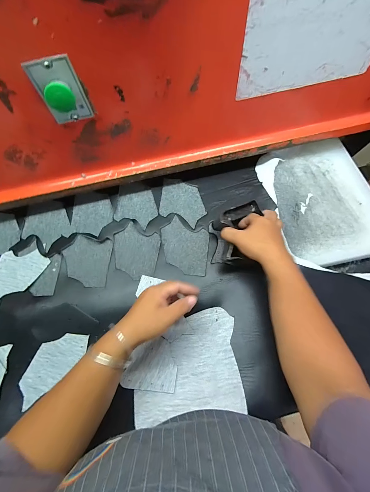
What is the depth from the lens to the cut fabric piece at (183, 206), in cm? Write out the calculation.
Opposite edges: (161, 193), (206, 212)
Physical size across the view: about 11.4 cm
Size in the image = sqrt((206 - 161)^2 + (212 - 193)^2) = 49 px
Focal length: about 230 px
Distance = focal length * physical size / size in the image = 230 * 11.4 / 49 = 53.5 cm
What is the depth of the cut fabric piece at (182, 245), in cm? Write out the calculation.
Opposite edges: (176, 215), (176, 267)
Physical size across the view: about 11.3 cm
Size in the image = 267 - 215 = 52 px
Distance = focal length * physical size / size in the image = 230 * 11.3 / 52 = 50.0 cm
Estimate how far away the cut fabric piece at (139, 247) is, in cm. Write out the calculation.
Opposite edges: (132, 222), (132, 278)
Physical size across the view: about 12.2 cm
Size in the image = 278 - 222 = 56 px
Distance = focal length * physical size / size in the image = 230 * 12.2 / 56 = 50.1 cm
